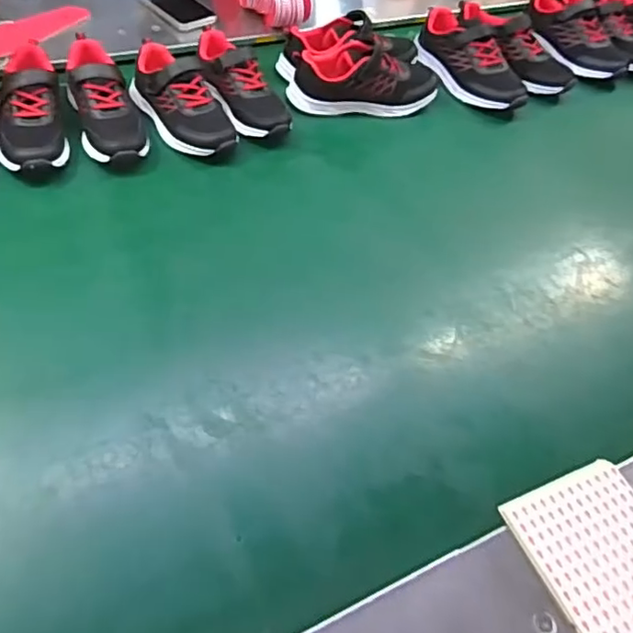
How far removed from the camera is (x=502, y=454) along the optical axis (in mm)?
584

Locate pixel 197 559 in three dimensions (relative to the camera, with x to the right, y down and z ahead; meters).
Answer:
(-0.096, 0.184, 0.482)

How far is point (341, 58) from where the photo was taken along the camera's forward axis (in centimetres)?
83.2

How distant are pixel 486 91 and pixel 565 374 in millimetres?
481

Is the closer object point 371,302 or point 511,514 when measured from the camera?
point 511,514

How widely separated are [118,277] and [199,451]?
0.733 feet

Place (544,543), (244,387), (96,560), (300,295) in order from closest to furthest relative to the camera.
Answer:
(96,560) < (544,543) < (244,387) < (300,295)

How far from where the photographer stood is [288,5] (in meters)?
0.884

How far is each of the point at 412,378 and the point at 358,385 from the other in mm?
60

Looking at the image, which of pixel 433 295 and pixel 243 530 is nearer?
pixel 243 530

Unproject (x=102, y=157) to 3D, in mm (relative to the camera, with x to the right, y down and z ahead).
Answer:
(-269, -199, 683)

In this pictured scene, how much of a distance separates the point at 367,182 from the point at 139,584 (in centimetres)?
53.0

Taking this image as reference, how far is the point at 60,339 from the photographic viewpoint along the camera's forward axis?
57.5 cm

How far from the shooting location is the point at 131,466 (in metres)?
0.513

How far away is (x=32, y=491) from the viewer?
19.02 inches

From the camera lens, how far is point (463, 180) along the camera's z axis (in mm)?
842

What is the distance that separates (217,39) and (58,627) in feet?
2.421

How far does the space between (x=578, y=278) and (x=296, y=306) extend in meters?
0.353

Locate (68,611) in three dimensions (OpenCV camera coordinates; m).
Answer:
(-0.183, 0.209, 0.445)

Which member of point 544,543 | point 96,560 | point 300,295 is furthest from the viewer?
point 300,295

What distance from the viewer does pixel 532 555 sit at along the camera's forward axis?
514 millimetres

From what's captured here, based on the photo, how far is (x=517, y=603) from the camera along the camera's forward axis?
0.498 m
